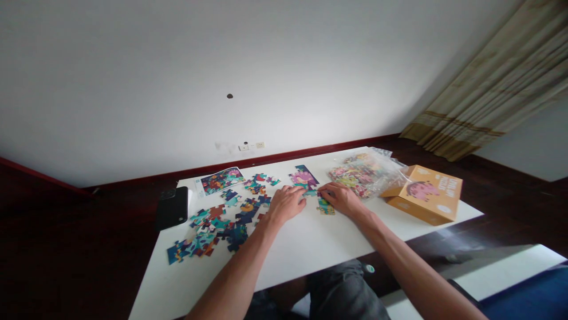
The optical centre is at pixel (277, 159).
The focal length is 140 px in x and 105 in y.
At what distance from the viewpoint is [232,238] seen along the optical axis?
0.365 meters

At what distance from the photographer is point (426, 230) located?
361mm

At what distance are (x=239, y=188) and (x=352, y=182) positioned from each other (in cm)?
40.6

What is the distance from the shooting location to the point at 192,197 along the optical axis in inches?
19.37

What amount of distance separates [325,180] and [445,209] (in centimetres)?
30.9

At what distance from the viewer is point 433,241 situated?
0.853 metres

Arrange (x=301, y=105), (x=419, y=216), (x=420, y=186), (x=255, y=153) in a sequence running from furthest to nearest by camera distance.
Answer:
(x=255, y=153)
(x=301, y=105)
(x=420, y=186)
(x=419, y=216)

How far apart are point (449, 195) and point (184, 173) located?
1.918 meters

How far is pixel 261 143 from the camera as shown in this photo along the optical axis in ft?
4.745

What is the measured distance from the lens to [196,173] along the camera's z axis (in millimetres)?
1579

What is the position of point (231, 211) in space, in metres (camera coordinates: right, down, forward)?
(-0.144, 0.216, 0.434)

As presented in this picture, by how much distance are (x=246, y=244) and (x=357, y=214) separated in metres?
0.292

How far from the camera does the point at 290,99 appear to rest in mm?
1167

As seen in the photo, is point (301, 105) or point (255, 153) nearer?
point (301, 105)

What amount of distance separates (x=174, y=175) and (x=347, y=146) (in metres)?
2.257

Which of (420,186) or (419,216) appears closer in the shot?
(419,216)

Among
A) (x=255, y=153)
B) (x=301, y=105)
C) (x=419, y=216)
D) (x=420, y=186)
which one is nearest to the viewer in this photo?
(x=419, y=216)

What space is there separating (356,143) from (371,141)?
10.67 inches

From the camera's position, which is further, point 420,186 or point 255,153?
point 255,153

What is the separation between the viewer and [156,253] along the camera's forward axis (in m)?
0.352

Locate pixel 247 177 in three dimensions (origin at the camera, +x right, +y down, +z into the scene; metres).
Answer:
(-0.117, 0.095, 0.559)

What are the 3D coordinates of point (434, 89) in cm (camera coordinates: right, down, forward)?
(155.5, -91.2, 134.8)

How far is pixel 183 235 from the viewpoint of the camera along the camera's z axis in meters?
0.384
